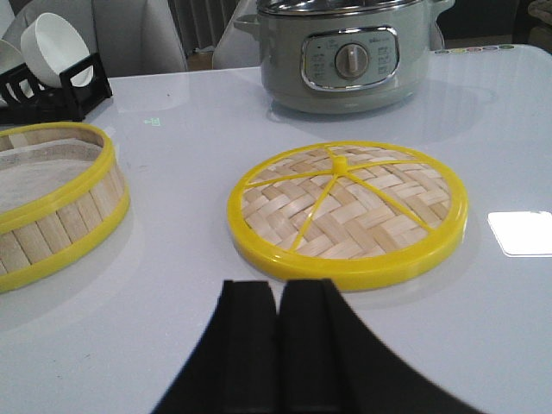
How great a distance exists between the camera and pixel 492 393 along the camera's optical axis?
0.25m

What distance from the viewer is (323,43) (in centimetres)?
52.1

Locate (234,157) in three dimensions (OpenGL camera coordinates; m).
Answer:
(-0.049, 0.050, -0.536)

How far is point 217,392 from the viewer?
0.07 metres

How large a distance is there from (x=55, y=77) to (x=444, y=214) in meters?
0.61

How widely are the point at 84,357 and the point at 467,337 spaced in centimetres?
26.2

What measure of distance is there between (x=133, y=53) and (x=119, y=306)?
0.79m

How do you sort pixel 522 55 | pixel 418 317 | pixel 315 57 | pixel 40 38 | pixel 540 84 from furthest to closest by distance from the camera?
pixel 522 55, pixel 40 38, pixel 540 84, pixel 315 57, pixel 418 317

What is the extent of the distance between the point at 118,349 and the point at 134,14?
86.4cm

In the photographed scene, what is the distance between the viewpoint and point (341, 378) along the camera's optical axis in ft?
0.25

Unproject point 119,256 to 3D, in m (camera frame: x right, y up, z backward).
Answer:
(-0.141, -0.055, -0.392)

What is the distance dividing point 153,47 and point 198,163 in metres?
0.54

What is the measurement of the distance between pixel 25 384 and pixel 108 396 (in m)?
0.06

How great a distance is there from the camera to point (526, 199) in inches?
15.73

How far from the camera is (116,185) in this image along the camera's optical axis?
1.442 ft

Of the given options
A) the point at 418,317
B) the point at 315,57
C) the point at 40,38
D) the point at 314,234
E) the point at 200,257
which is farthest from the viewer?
the point at 40,38

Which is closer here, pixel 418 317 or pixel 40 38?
pixel 418 317

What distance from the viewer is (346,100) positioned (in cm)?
55.8

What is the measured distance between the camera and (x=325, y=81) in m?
0.54

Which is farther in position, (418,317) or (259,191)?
(259,191)

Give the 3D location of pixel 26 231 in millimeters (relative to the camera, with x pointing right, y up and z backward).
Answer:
(-205, -29, -356)

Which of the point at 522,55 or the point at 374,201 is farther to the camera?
the point at 522,55

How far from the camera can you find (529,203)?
394 millimetres
